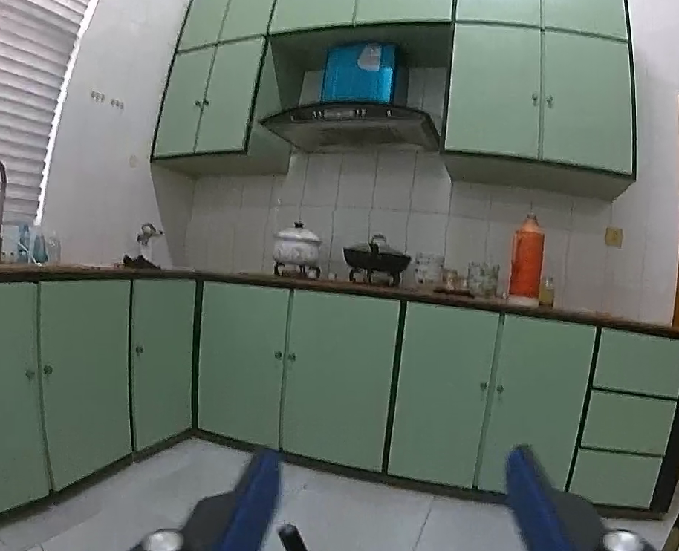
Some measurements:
Please verify whether the lens is less than 240 centimeters from the surface at (451, 137).
[A] No [B] Yes
B
At what distance from the camera does the surface at (639, 352) appear?
[A] 48 centimeters [B] 138 centimeters [C] 28 centimeters [D] 81 centimeters
B
Camera distance of the surface at (170, 220)?
[A] 486 centimeters [B] 255 centimeters [C] 134 centimeters
B
What's the as-the-crow-flies distance from the surface at (451, 137) to the surface at (639, 352)?
[A] 56 centimeters [B] 111 centimeters
B
In this picture, how far from the camera is the surface at (557, 347)?
[A] 36 centimeters [B] 74 centimeters [C] 301 centimeters [D] 149 centimeters
D
Let me know how far beyond the surface at (35, 370) the surface at (529, 210) sits along the viewing direction.
[A] 31 centimeters [B] 52 centimeters [C] 18 centimeters [D] 89 centimeters
D
Tell me how far into the scene the surface at (484, 229) sits, measured from the camera.
[A] 214 centimeters [B] 68 centimeters [C] 120 centimeters
A
How distant is the surface at (557, 347) from the surface at (484, 229)?
[A] 49 centimeters [B] 81 centimeters
B
